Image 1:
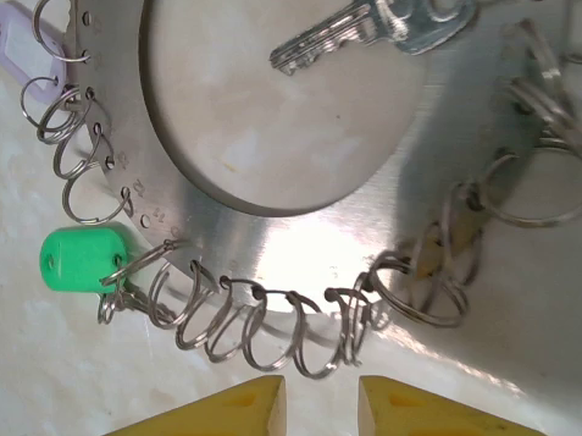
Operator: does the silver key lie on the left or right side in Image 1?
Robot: Right.
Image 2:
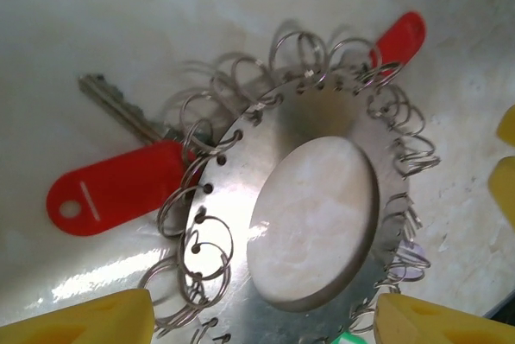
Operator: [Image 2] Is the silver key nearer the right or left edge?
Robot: Left.
